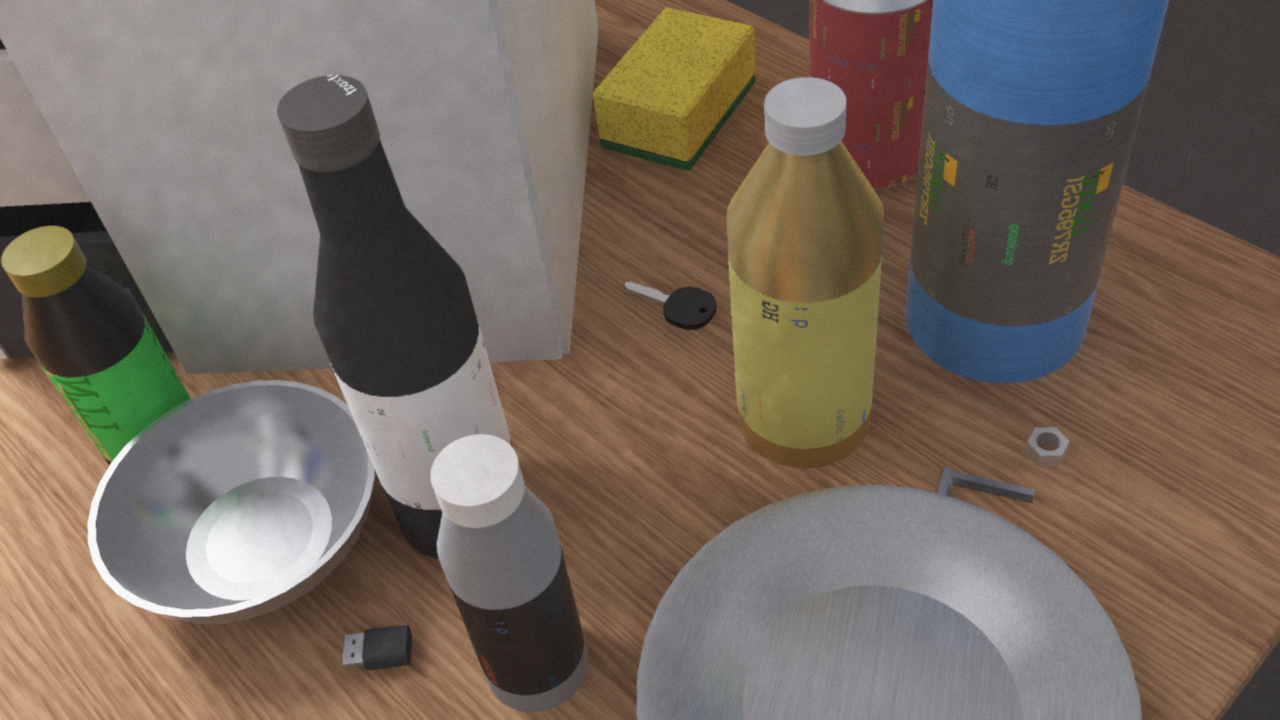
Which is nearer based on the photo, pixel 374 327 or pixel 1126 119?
pixel 374 327

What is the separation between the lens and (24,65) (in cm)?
51.6

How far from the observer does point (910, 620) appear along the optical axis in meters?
0.522

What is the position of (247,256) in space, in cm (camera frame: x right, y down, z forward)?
(-18.5, -4.9, 59.4)

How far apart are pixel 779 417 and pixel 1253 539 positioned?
207 mm

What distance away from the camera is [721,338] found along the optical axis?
0.642 meters

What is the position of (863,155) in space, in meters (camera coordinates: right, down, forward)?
(0.121, -0.110, 0.681)

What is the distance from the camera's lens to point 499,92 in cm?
51.9

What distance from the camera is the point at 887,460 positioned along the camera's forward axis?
1.908ft

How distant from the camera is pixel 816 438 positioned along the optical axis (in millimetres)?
566

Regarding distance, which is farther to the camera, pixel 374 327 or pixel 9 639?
pixel 9 639

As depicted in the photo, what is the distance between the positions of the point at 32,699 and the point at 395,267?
0.868 feet

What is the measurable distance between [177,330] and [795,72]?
0.396 meters

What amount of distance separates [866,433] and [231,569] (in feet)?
0.977

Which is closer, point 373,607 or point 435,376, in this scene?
point 435,376

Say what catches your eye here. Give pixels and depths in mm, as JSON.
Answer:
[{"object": "bottle", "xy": [388, 305], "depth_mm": 456}, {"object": "plug", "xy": [379, 648], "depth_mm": 530}]

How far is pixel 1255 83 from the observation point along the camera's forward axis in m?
2.011

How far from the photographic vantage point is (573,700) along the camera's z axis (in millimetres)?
517
